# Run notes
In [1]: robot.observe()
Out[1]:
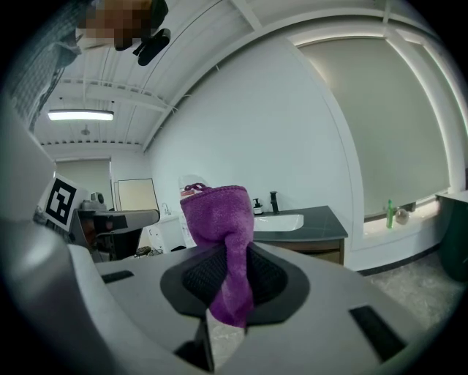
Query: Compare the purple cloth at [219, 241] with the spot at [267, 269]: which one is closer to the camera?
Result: Closer: the spot at [267, 269]
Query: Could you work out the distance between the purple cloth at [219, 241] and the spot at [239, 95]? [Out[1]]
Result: I'd say 138.8 centimeters.
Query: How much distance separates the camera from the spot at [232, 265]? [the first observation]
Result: 9.2 centimeters.
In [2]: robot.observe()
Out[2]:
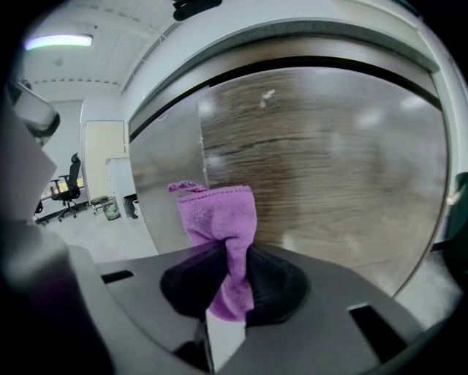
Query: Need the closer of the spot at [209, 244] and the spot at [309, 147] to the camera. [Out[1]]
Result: The spot at [209, 244], it seems.
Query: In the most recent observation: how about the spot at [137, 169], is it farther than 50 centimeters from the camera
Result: no
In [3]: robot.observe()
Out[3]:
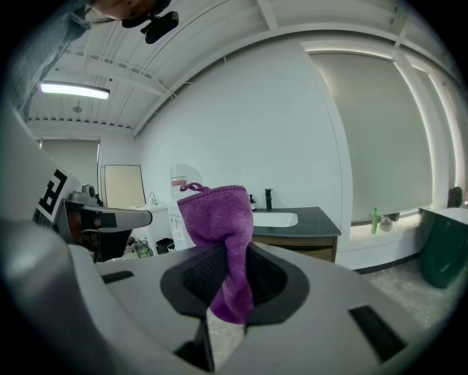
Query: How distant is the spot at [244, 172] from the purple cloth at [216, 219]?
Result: About 96.5 centimeters apart.
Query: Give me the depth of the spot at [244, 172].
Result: Somewhere near 104.0 centimeters.
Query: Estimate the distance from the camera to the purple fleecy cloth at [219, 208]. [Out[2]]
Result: Close to 9.8 centimeters.
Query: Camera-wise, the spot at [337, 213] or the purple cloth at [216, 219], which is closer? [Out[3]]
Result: Looks like the purple cloth at [216, 219].
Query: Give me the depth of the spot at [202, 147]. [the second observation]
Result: Close to 10.5 centimeters.
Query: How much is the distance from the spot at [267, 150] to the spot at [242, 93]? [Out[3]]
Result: I get 71.8 centimeters.
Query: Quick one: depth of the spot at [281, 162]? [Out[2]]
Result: Close to 8.4 centimeters.
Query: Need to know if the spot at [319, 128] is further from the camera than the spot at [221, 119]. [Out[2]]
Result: no
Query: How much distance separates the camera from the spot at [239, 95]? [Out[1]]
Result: 99.3 centimeters from the camera.
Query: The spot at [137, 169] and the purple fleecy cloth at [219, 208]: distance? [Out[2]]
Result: About 35.1 centimeters.
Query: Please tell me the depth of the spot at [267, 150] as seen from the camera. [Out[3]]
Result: That's 92.8 centimeters.
